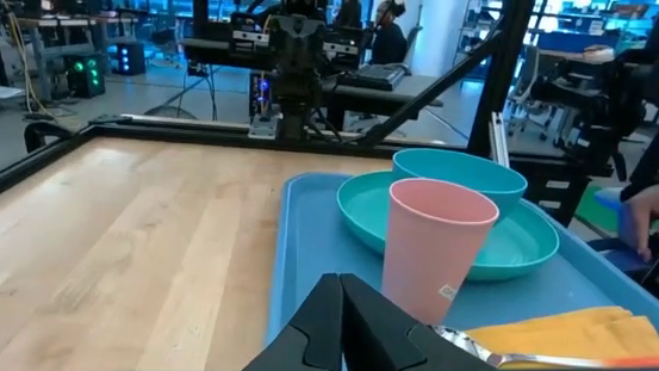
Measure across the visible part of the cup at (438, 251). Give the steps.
True size ≈ 7.0 cm
Edges: (389, 224), (470, 268)
Size in the image = √((470 − 389)² + (268 − 224)²) = 92 px
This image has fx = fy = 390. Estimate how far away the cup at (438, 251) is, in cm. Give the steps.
Distance = focal length × true size ÷ size in the image = 390 × 7.0 ÷ 92 = 29.7 cm
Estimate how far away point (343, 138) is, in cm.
80.3
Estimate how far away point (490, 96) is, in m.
0.735
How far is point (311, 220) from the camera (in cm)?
49.7
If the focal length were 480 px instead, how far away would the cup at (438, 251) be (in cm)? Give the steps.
Distance = focal length × true size ÷ size in the image = 480 × 7.0 ÷ 92 = 36.5 cm
